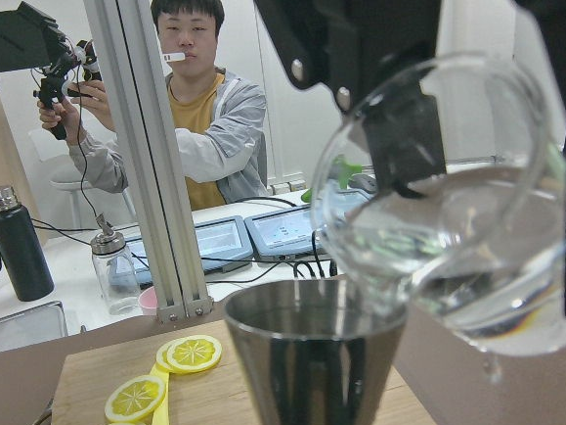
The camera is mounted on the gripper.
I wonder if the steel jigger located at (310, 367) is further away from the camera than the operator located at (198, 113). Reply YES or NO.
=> NO
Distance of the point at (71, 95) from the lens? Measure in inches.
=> Maybe 41.7 in.
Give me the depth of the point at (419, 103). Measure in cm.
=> About 11.5 cm.
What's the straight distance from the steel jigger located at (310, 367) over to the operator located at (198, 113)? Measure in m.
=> Looks like 1.320 m.
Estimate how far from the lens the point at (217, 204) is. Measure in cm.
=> 137.0 cm or so.
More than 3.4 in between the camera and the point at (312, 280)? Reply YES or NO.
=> YES
